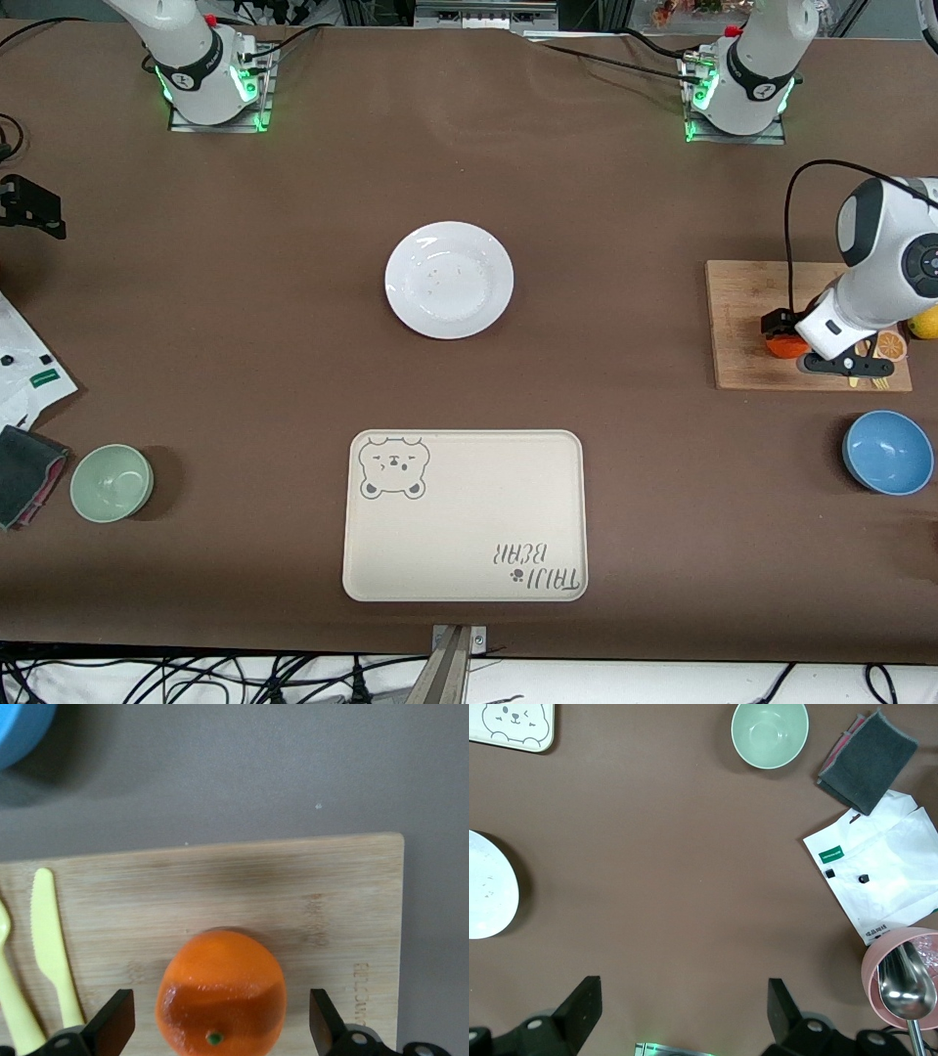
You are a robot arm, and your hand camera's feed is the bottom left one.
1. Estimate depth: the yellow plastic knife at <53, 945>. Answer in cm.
around 20 cm
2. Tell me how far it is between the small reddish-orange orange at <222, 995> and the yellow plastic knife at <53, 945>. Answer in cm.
around 13 cm
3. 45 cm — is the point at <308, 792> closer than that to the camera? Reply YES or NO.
YES
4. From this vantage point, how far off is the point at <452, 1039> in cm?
around 22 cm
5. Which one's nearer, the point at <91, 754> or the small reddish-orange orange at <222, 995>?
the small reddish-orange orange at <222, 995>
